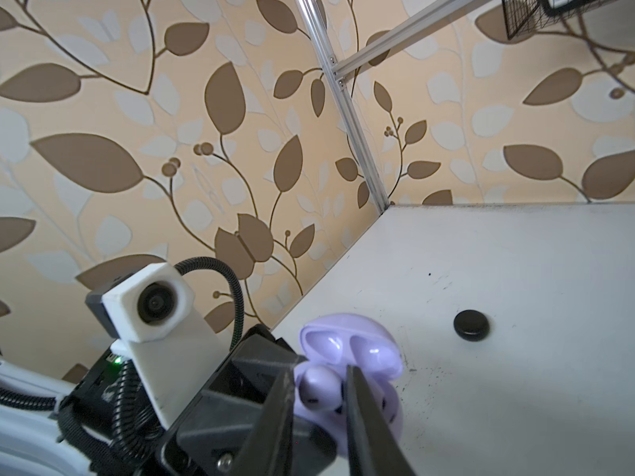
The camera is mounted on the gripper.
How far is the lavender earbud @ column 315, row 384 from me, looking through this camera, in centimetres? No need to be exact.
11
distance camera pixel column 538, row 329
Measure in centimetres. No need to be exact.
38
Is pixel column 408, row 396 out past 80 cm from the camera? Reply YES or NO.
NO
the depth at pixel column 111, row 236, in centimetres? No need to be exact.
51
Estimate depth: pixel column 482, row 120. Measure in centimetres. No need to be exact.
58
